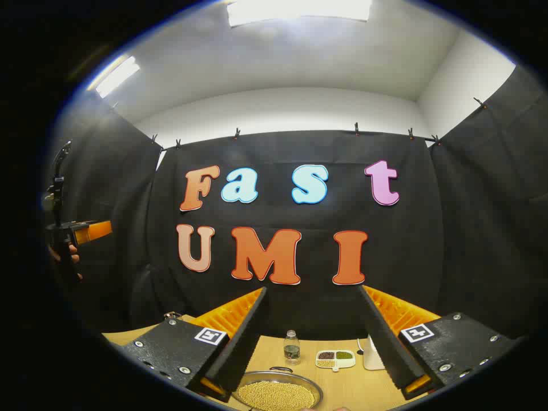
Depth difference? the spot at (201,92) vs. the spot at (435,213). Answer in centimeters. A rough figure will do. Reply in plain English.
by 109 cm
Depth difference? the spot at (228,152) vs. the spot at (361,217). Answer in centimeters. A rough figure will do. Reply in plain English.
by 19 cm
Depth difference? the spot at (213,179) vs. the spot at (378,202). Answer in centimeters. A rough figure will do. Reply in plain English.
by 13 cm
Roughly how far is the spot at (361,217) from the spot at (435,213) in the actual scene in centimeters? A rough figure will do. Reply in plain English.
roughly 48 cm
i need the depth for the spot at (289,189)
Answer in centimeters. A rough figure will do. Reply in plain English.
About 88 cm.
